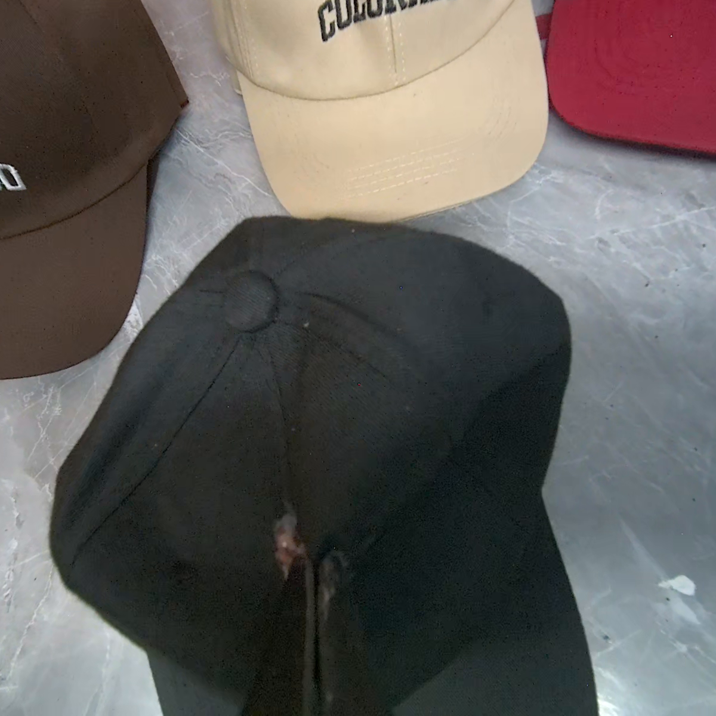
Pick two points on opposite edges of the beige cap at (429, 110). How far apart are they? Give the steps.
Actual span ≈ 18.4 cm
Edge pixels: (247, 110), (547, 110)
Span in pixels = 547 − 247 = 300 px
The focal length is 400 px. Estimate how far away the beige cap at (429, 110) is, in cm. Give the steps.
Distance from the camera = focal length × actual span / span in pixels = 400 × 18.4 / 300 = 24.5 cm
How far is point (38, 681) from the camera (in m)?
0.219
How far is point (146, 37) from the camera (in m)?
0.242
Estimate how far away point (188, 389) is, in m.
0.117
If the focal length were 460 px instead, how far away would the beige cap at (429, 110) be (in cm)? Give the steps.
Distance from the camera = focal length × actual span / span in pixels = 460 × 18.4 / 300 = 28.2 cm
